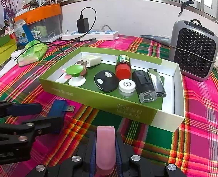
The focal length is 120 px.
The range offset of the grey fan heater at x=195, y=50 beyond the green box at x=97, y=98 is 0.04m.
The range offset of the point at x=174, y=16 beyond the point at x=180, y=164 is 0.35m.
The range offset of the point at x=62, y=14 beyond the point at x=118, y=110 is 0.45m.
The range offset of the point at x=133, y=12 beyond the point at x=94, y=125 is 0.36m.
